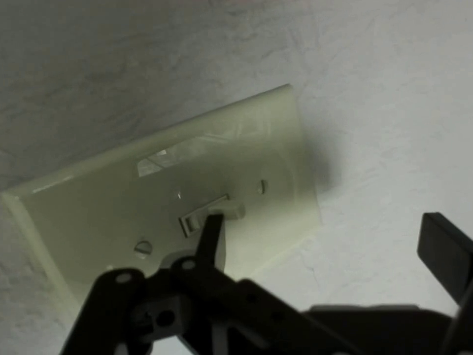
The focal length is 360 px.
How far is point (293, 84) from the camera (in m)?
0.176
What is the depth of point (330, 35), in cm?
18.3
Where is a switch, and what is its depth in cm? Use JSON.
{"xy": [196, 197], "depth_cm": 15.6}
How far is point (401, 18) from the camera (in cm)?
21.0
